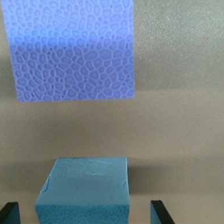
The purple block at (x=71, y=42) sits 0.118 m from the gripper's fingertips.
